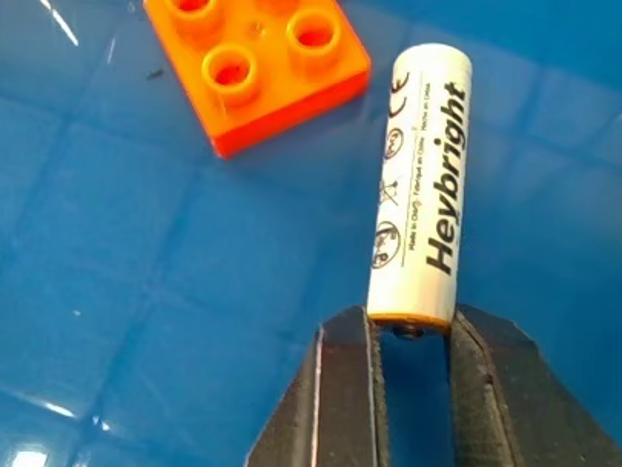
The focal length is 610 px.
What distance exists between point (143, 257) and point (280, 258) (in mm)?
26

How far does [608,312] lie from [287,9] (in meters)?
0.084

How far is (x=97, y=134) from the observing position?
0.404ft

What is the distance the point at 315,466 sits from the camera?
0.201ft

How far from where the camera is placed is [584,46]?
0.129 meters

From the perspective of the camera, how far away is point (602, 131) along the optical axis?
0.123m

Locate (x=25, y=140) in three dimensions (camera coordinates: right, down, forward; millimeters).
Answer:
(-57, -18, 123)

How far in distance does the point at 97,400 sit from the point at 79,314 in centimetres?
1.6

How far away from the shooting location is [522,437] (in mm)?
63

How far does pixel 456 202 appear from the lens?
0.332ft

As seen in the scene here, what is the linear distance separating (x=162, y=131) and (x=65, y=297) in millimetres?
37

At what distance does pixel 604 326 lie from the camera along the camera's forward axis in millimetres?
110

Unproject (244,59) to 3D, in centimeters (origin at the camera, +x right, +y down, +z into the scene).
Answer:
(-1.2, -3.2, 11.4)

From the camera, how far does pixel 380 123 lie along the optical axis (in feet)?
0.403
